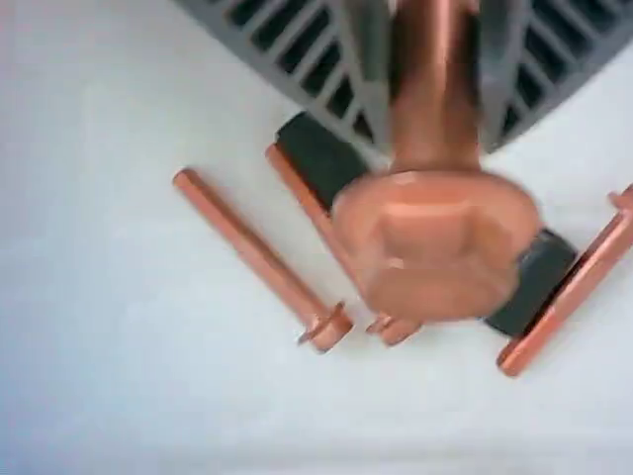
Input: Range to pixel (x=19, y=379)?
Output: About 10.3 inches from the camera.
